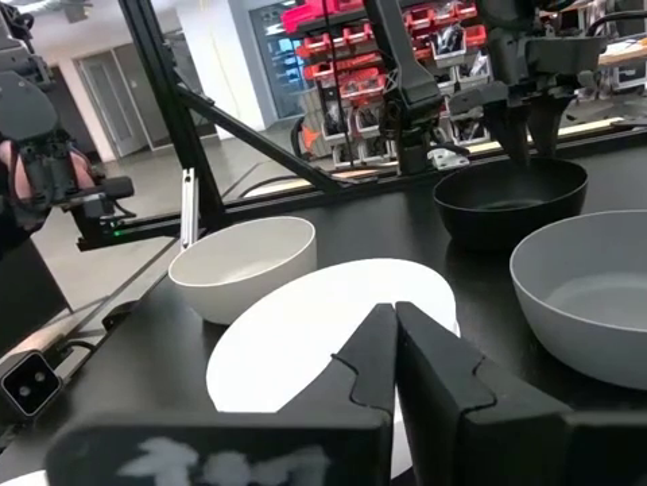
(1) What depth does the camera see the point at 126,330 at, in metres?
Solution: Close to 0.492 m.
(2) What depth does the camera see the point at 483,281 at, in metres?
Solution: Close to 0.401 m.
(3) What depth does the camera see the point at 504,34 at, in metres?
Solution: Close to 0.446 m.
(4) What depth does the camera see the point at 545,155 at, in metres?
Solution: Close to 0.500 m.
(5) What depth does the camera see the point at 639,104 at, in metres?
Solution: Close to 2.789 m.
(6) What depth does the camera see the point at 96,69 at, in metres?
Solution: Close to 4.260 m.
